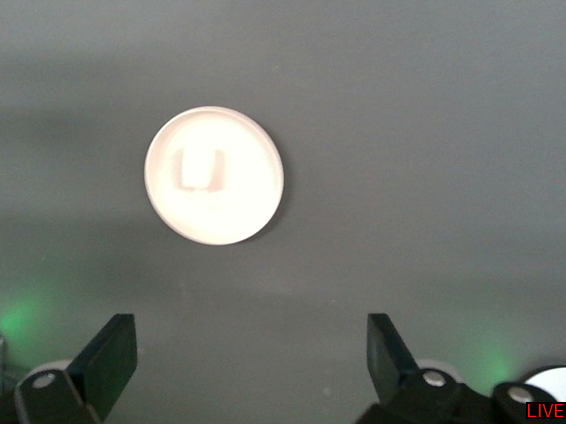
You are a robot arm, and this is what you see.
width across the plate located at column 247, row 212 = 201 millimeters
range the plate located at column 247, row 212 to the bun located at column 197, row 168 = 98 millimeters
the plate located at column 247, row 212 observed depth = 572 millimeters
